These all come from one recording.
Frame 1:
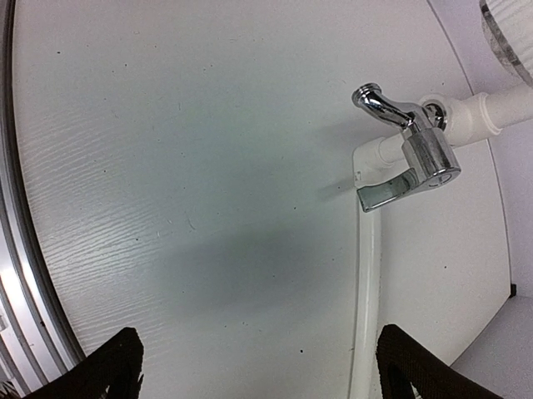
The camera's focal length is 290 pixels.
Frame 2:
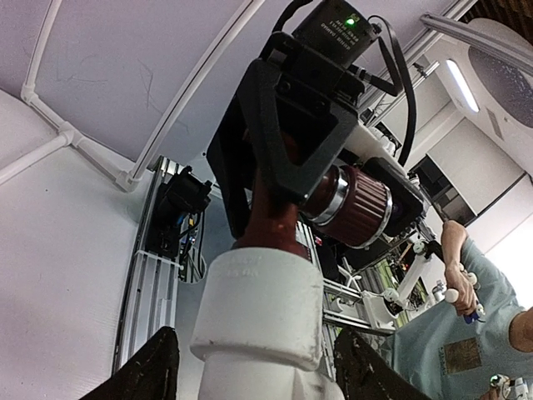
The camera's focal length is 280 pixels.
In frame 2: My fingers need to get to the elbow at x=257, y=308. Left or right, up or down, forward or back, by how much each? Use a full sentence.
The hand-frame displacement from the fingertips to the elbow at x=257, y=308 is 0.1 cm left, 3.5 cm up and 1.6 cm back.
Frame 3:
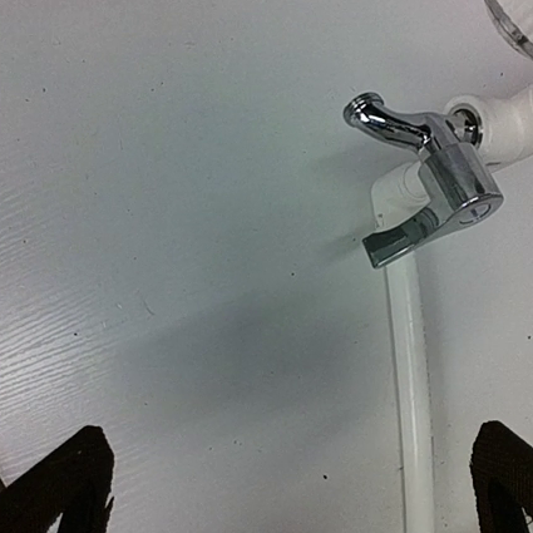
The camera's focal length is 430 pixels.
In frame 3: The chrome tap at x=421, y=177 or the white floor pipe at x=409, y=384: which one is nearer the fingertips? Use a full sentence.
Between the chrome tap at x=421, y=177 and the white floor pipe at x=409, y=384, my fingertips are closest to the chrome tap.
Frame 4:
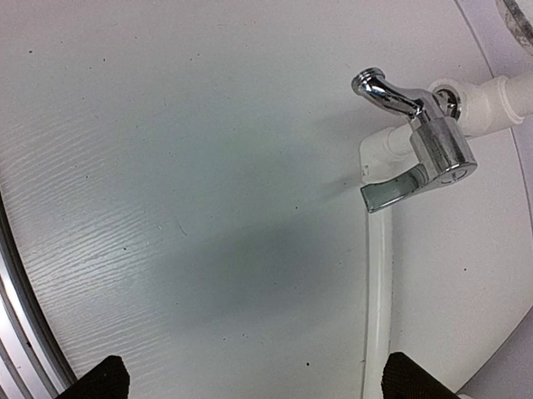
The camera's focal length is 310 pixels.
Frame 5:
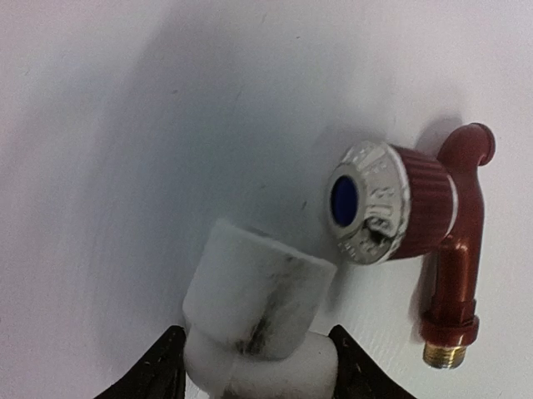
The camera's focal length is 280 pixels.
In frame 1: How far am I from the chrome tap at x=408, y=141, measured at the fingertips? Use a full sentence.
The straight-line distance between the gripper tips and the chrome tap at x=408, y=141 is 13.4 cm.
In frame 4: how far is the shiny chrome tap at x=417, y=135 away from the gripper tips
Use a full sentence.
The gap between the jaw tips and the shiny chrome tap at x=417, y=135 is about 13.4 cm.
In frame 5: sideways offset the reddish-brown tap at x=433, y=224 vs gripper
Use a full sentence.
The off-center distance of the reddish-brown tap at x=433, y=224 from the gripper centerline is 5.0 cm right.
